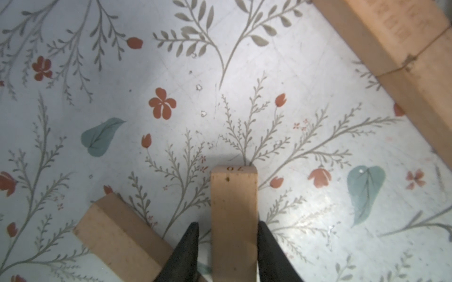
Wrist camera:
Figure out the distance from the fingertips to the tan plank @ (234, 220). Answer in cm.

My estimate: 1.8 centimetres.

